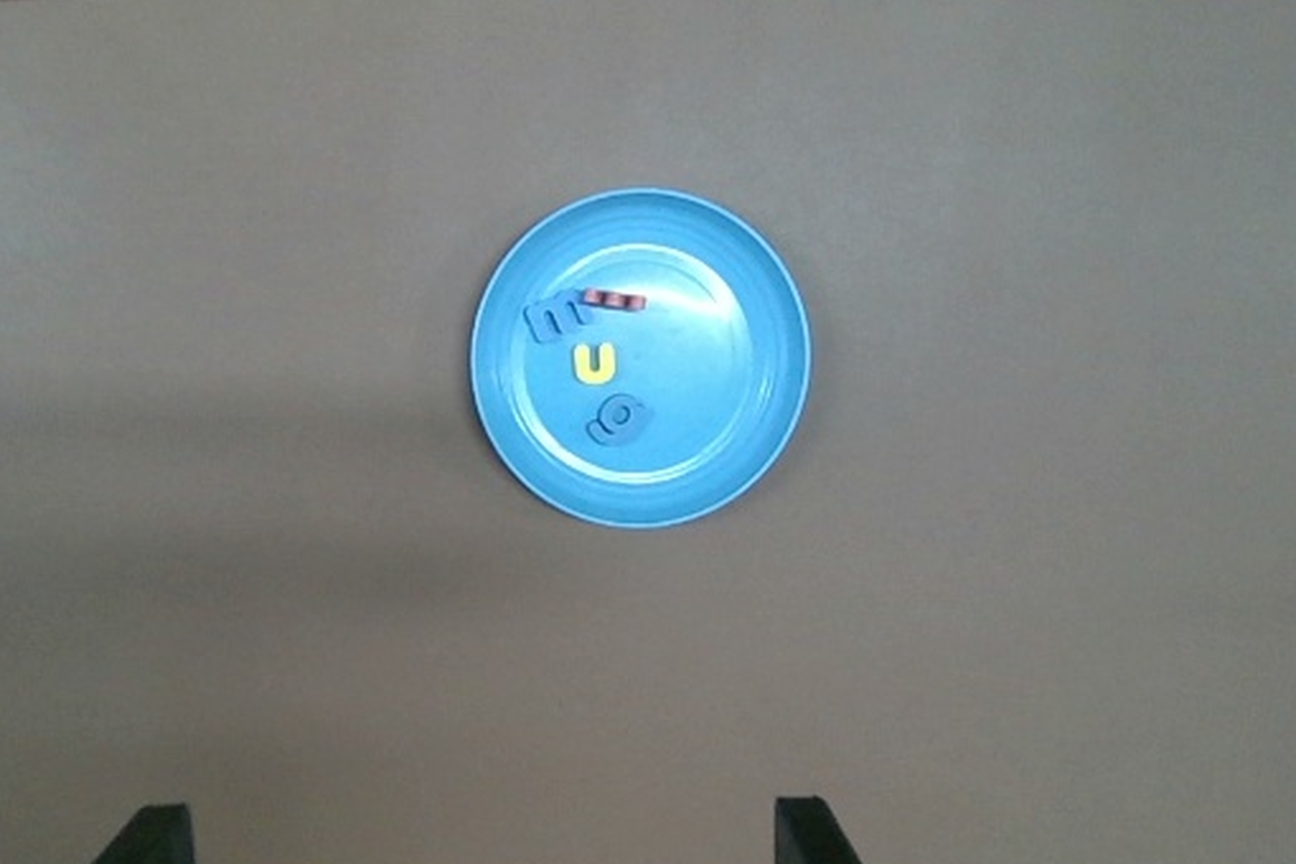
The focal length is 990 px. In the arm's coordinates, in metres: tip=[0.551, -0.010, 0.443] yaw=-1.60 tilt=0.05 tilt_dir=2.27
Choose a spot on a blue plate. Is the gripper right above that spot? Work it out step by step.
Blue plate: at (644, 407)
Where the gripper would land: (552, 447)
Error right in the image ≈ 0.055 m
Error up in the image ≈ 0.023 m
Image right, in the arm's axes = (cos(yaw), sin(yaw)) = (cos(-1.60), sin(-1.60)) = (-0.029, -1.000)
Image up, in the arm's axes = (-sin(yaw), cos(yaw)) = (1.000, -0.029)
Move = error right × image right + error up × image up = 0.055 × (-0.029, -1.000) + 0.023 × (1.000, -0.029) = (0.021, -0.056) m
Goal = tip + move = (0.551, -0.010) + (0.021, -0.056) = (0.572, -0.066) m
Length of the move = √(0.021² + (-0.056)²) = 0.060 m
Lined up (within 0.02 m)? 0.060 ≥ 0.02, so no
